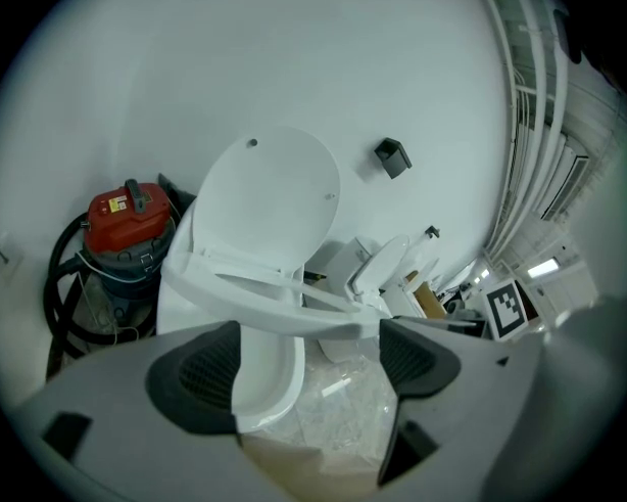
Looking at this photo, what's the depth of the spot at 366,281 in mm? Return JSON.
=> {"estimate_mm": 891}
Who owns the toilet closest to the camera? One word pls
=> Unknown
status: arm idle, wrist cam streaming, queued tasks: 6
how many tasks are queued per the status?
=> 6 tasks
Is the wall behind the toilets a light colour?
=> Yes, the wall is a light colour.
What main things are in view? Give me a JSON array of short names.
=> ["toilets", "vacuum cleaner", "hose", "dark wall-mounted fixture", "overhead pipes", "black-and-white square marker", "gripper fingers"]
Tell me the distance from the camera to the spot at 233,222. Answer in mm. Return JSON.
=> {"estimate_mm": 365}
